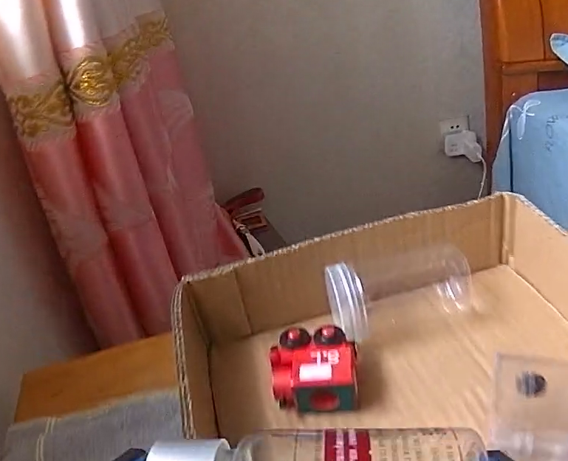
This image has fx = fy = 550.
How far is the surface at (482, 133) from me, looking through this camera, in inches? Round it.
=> Looks like 56in.
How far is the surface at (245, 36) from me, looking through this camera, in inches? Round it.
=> Looks like 47in.
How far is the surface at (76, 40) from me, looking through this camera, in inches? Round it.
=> Looks like 20in.
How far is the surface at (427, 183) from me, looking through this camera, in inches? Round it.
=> Looks like 57in.
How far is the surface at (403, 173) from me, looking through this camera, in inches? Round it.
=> Looks like 56in.
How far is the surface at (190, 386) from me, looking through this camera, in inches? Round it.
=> Looks like 11in.
